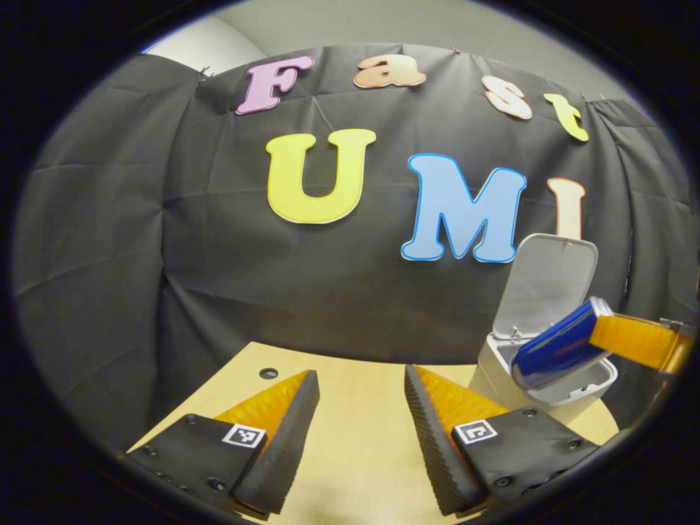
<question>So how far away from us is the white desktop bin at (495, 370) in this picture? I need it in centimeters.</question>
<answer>Estimated at 28.2 centimeters.</answer>
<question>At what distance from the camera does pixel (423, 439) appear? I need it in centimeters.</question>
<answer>It's 7.8 centimeters away.</answer>
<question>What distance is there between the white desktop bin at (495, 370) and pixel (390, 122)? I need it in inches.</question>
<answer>Straight line: 30.6 inches.</answer>
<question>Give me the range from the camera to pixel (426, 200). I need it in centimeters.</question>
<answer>Its depth is about 63.0 centimeters.</answer>
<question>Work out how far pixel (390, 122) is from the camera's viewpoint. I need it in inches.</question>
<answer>Looks like 23.9 inches.</answer>
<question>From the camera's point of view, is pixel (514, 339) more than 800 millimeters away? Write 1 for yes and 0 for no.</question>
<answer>0</answer>
